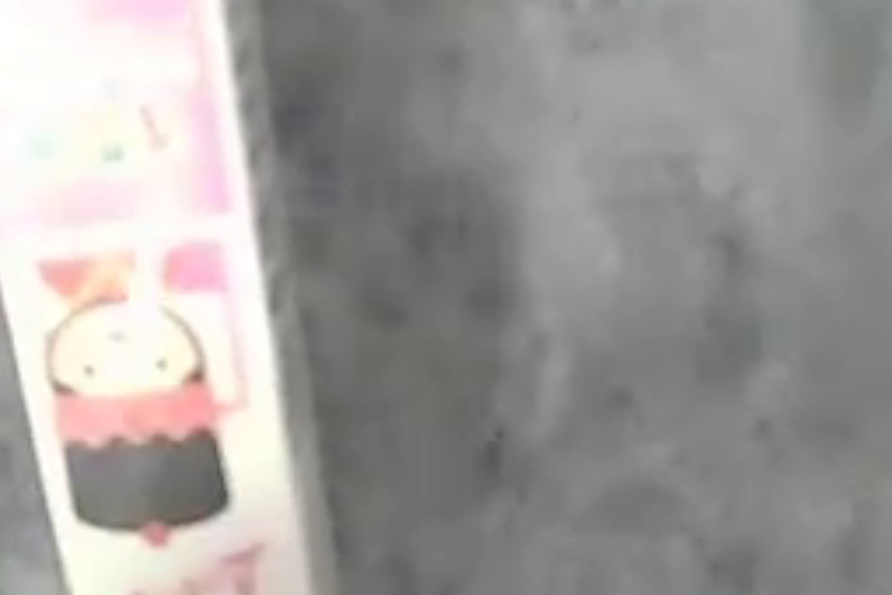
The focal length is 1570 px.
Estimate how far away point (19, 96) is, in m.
0.09
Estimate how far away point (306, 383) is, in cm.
11.7
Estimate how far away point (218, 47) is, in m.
0.09
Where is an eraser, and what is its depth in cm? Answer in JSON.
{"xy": [99, 22], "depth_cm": 9.2}
